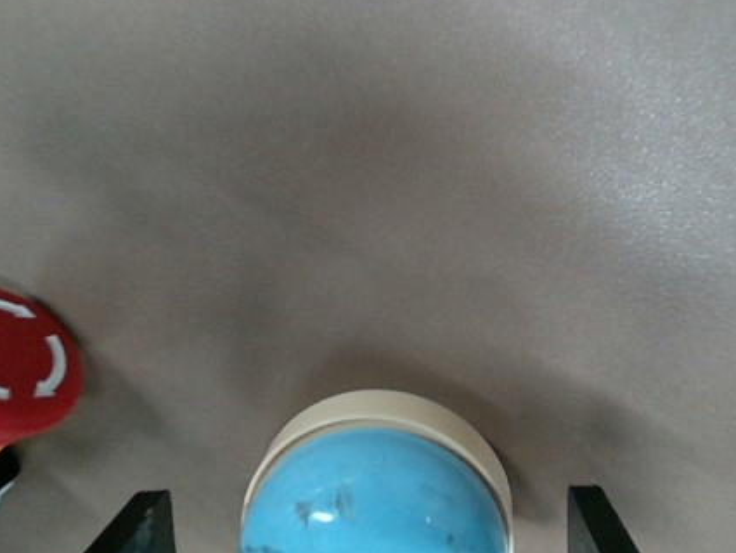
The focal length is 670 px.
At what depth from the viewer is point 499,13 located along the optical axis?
0.133 metres

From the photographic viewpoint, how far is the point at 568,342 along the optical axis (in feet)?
0.481

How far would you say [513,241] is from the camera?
0.143 metres

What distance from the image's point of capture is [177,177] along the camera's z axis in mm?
152

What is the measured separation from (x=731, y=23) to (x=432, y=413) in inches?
4.06

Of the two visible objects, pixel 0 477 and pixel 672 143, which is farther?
pixel 0 477

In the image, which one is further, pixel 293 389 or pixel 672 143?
pixel 293 389

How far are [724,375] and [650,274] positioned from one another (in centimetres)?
2.9

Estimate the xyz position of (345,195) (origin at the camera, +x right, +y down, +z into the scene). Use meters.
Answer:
(-0.005, -0.018, 0.147)

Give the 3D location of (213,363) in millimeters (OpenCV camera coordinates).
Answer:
(-36, 20, 161)

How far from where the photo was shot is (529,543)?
0.159m

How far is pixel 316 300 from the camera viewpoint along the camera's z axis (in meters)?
0.154

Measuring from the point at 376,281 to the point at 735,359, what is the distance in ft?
0.264

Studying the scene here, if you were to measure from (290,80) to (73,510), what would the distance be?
0.121 metres

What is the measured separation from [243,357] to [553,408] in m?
0.072

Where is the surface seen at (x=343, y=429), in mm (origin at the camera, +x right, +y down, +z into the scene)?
(-5, 33, 145)

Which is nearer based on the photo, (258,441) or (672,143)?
(672,143)

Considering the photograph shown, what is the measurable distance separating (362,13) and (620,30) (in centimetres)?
5.3

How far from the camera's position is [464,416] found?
155mm

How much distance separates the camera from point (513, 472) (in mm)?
156

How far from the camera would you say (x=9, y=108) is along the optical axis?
0.506 ft
